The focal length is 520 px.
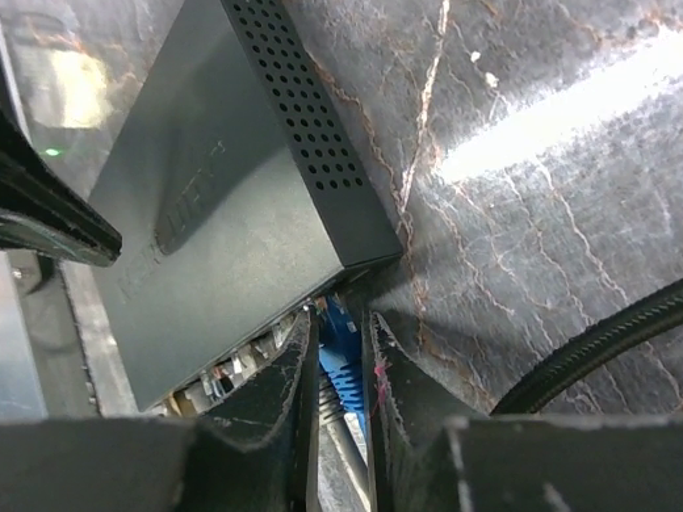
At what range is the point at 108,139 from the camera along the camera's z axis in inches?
10.84

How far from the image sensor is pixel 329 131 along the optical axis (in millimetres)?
147

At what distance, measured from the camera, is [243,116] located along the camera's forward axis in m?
0.145

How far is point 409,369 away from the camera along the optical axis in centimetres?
9.9

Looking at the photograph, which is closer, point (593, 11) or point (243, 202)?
point (593, 11)

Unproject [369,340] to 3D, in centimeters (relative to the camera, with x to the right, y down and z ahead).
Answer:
(0.7, 2.0, 11.9)

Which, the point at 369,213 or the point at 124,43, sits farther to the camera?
the point at 124,43

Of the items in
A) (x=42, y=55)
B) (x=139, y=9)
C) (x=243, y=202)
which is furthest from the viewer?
(x=42, y=55)

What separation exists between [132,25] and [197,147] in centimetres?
11.4

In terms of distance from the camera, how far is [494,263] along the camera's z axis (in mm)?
126

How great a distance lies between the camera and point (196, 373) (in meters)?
0.191

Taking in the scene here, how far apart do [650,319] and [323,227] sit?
7.4 centimetres

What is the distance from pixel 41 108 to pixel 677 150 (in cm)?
37.2

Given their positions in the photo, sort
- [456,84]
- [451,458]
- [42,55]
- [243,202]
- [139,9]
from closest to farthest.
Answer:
[451,458] < [456,84] < [243,202] < [139,9] < [42,55]

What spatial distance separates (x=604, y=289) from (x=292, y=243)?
7.7cm

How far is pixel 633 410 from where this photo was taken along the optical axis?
10.8 cm

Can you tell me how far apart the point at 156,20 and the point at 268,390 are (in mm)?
194

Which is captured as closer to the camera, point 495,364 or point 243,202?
point 495,364

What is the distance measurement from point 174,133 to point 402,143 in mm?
81

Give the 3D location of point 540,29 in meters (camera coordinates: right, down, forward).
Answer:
(0.043, -0.049, 0.109)

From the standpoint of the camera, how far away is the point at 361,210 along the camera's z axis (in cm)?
14.0

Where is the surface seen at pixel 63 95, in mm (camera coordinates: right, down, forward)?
(-169, -98, 312)

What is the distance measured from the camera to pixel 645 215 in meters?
0.100
